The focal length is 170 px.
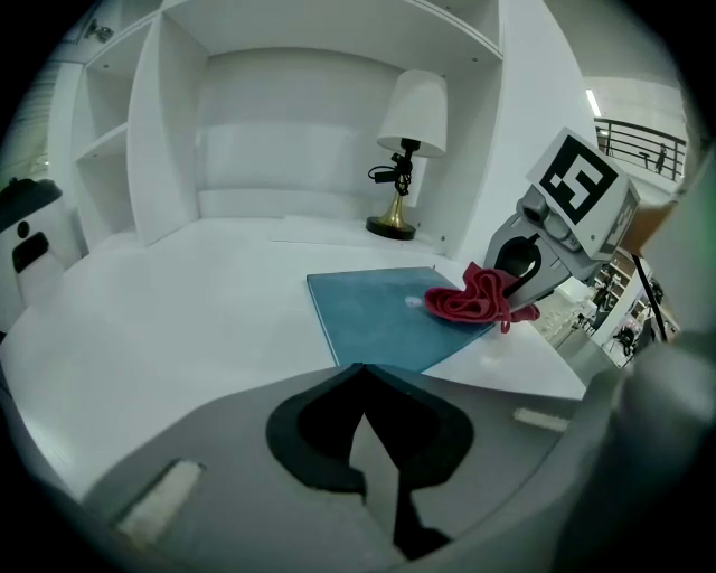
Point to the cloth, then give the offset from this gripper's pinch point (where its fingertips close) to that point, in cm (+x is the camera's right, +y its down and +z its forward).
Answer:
(476, 297), offset (11.1, -4.0, 4.2)

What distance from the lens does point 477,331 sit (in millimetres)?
164

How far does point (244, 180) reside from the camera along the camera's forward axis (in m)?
0.379

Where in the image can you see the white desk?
(168,326)

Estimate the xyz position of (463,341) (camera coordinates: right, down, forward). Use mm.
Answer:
(104, 58, 149)

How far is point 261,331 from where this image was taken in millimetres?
128

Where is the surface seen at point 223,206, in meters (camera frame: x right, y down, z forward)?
(-0.385, -0.220, 0.377)

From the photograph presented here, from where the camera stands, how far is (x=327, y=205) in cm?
45.3

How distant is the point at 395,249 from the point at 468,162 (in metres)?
0.275

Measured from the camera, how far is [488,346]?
0.152 m

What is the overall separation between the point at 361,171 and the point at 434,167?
0.214 meters

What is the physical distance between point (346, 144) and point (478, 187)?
35.9 centimetres

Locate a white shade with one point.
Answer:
(408, 122)

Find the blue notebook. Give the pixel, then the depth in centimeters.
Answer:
(375,313), 16.4 centimeters

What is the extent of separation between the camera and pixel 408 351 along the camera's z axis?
5.19 inches

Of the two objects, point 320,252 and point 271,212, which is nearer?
point 320,252

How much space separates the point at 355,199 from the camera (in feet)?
1.525

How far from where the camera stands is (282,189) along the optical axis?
16.21 inches

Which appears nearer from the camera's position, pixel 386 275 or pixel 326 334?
pixel 326 334

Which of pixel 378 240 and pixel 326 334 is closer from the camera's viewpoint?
pixel 326 334

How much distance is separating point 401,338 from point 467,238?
33.1 centimetres
